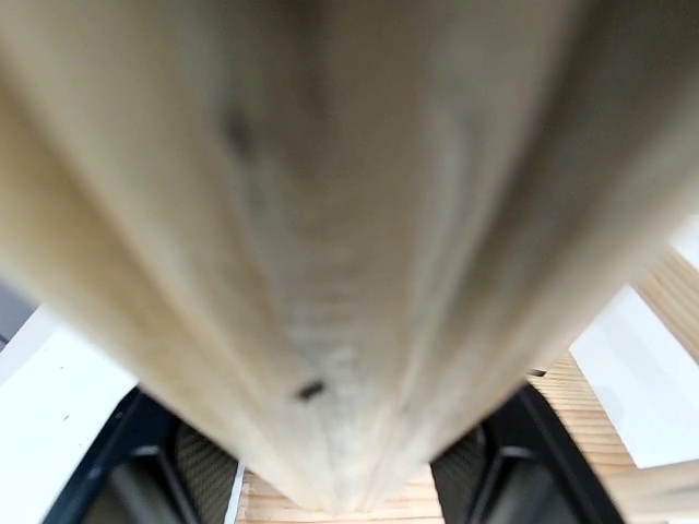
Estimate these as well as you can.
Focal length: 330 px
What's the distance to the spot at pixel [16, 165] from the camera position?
Roughly 0.078 m

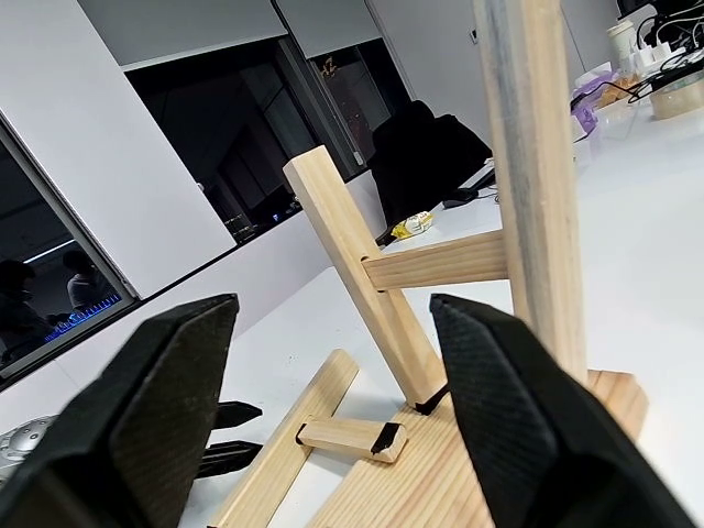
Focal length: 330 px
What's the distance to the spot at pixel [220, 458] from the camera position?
Roughly 0.310 m

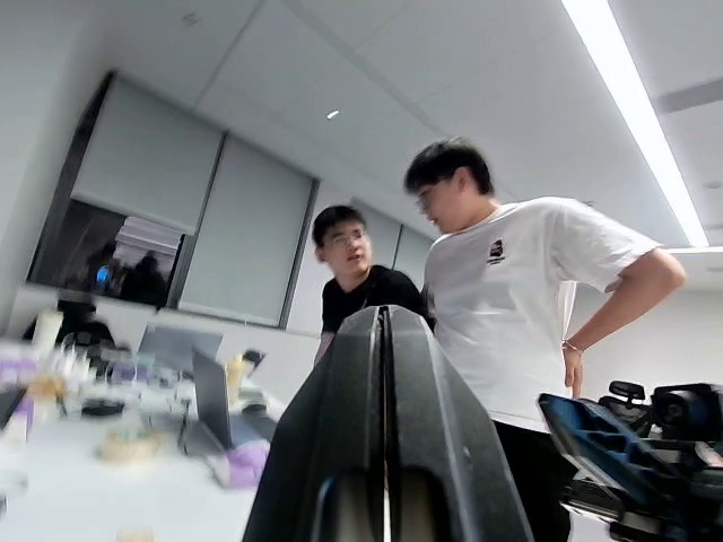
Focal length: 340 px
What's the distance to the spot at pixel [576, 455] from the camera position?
Roughly 0.187 m

